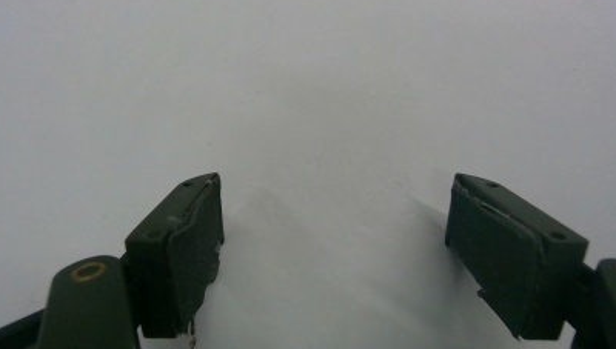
Of the surface at <274, 305> and the surface at <39, 100>, which lies nearer to the camera?
The surface at <274, 305>.
Checking: how far is the surface at <533, 259> from my camera right now? Measure in cm.
6.3 cm.
I'm trying to figure out if the surface at <162, 299> or the surface at <359, 206> is closer to the camera. Which?
The surface at <162, 299>.
What distance separates the surface at <82, 36> from the camera? Measure in cm.
15.9 cm.
Could you estimate how far the surface at <227, 263> is from the camera? Measure in cm.
10.9 cm.
Give the 3D distance separating the surface at <39, 100> and the surface at <274, 305>. Measure in cm.
13.0 cm.
What's the as-the-crow-flies distance from the surface at <162, 299> to the surface at <227, 263>? Measure in cm.
4.6 cm.
Distance of the surface at <82, 36> relative to the surface at <533, 259>? Measure in cm.
19.7 cm.
